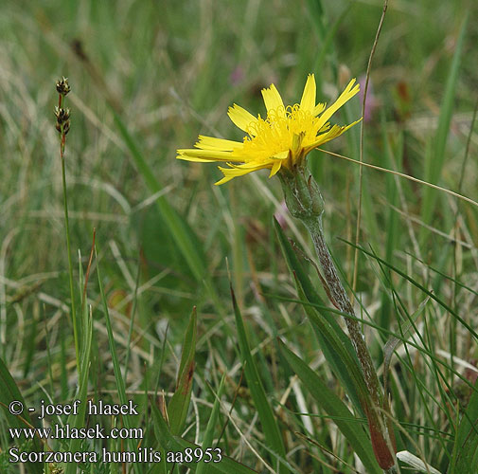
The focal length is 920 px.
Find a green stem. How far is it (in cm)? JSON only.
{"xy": [312, 219], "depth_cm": 21.9}
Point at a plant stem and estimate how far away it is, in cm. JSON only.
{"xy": [67, 240], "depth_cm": 22.6}
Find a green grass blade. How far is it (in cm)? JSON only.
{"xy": [441, 133], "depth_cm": 31.7}
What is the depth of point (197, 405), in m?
0.28
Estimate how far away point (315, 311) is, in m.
0.21
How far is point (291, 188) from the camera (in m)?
0.22
